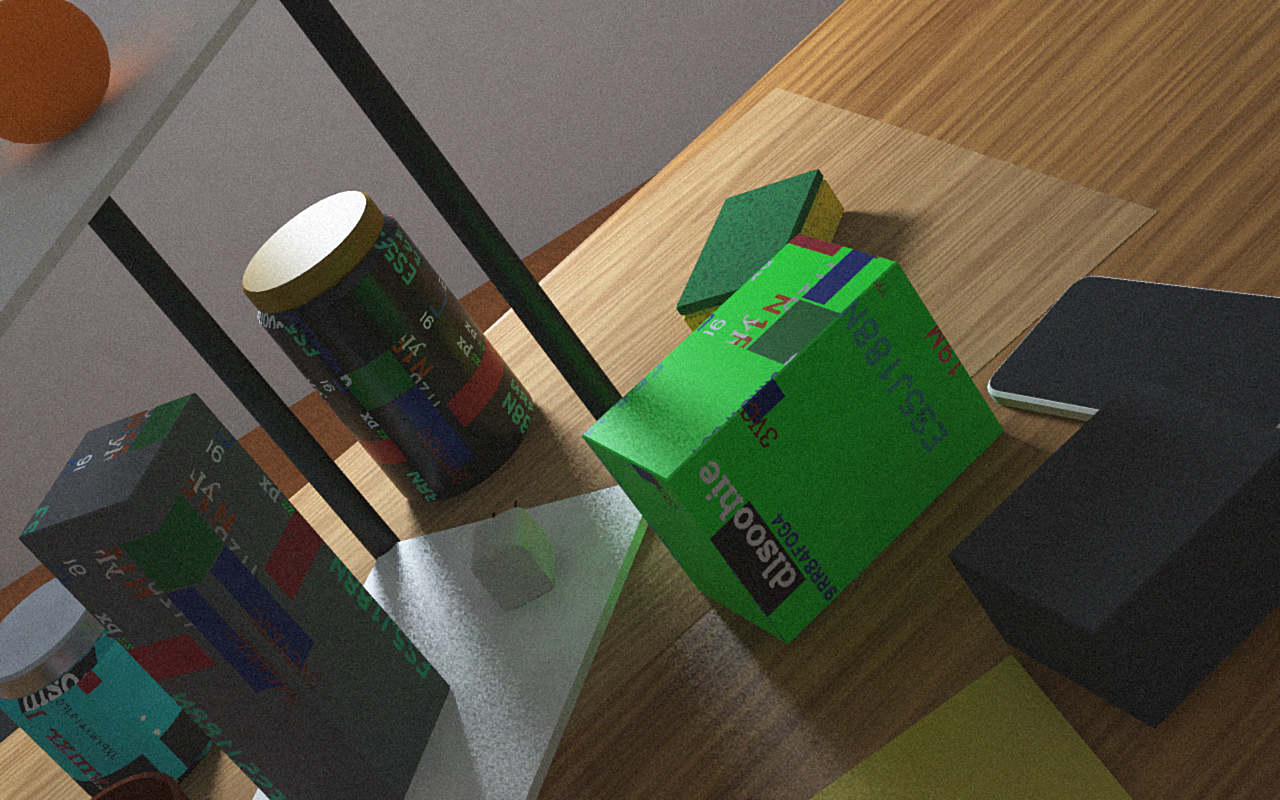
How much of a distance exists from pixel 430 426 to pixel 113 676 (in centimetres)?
20.1

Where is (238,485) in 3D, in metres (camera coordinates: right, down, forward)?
(-0.169, 0.036, 0.920)

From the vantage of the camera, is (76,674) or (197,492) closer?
(197,492)

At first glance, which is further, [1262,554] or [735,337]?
[735,337]

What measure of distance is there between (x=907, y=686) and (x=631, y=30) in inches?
105.79

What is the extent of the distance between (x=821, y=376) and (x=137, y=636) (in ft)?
1.02

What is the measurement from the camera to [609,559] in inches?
39.78

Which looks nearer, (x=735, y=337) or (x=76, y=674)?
(x=735, y=337)

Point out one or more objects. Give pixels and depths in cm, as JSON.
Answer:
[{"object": "box", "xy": [238, 607], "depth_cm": 90.1}]

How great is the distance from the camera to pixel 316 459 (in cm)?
110.4

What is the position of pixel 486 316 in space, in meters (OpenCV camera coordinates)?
(-0.247, -0.134, 3.503)

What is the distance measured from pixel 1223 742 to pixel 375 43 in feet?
9.21

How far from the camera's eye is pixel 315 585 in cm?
94.4

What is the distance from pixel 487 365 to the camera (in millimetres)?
1137

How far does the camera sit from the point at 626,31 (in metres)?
3.43

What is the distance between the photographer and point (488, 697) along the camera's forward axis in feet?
3.21

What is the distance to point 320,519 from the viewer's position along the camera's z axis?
121.8 centimetres

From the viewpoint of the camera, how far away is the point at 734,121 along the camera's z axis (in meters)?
1.31
